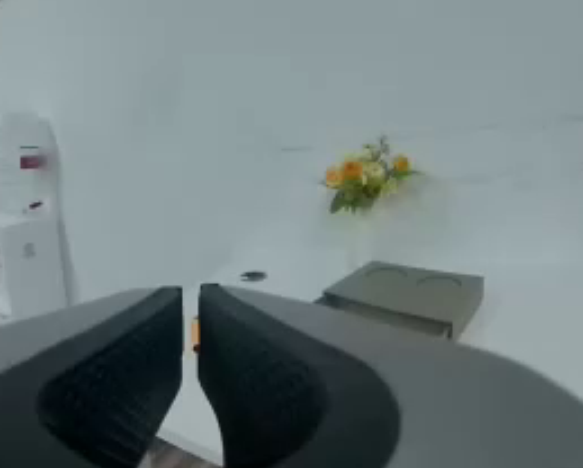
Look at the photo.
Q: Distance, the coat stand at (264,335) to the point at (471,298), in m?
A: I don't see the coat stand anywhere in the frame.
Q: What's the distance between the point at (100,275) and the container at (406,295), in m?
A: 1.156 meters.
